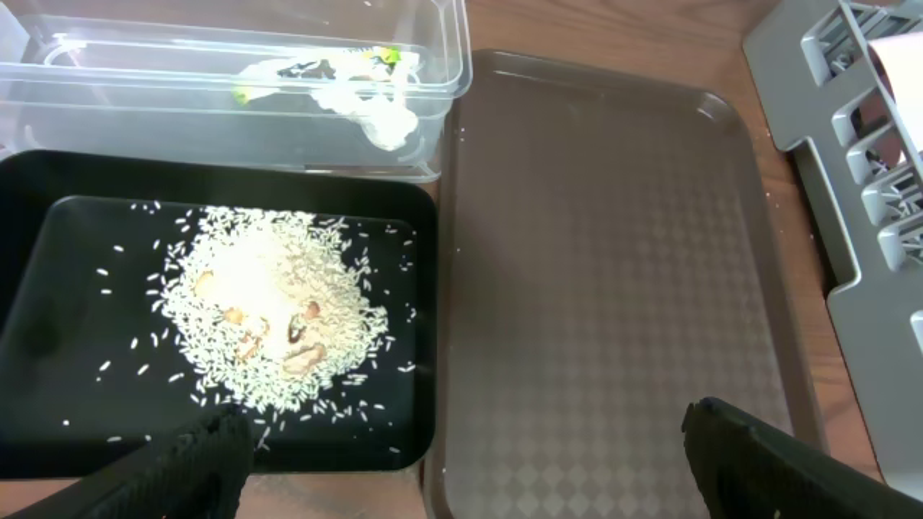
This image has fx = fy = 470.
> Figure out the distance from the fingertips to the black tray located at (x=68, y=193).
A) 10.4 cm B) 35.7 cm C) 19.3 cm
B
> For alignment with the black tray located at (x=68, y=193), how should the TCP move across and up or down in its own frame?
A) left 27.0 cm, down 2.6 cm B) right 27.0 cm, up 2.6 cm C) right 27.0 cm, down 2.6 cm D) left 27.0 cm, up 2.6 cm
A
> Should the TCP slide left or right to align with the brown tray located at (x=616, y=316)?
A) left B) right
B
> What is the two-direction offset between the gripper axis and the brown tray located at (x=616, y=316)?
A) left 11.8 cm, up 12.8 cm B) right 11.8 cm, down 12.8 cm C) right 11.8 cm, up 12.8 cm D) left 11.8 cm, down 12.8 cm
B
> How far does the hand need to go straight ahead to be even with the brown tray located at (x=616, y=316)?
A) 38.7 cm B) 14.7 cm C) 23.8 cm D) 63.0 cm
C
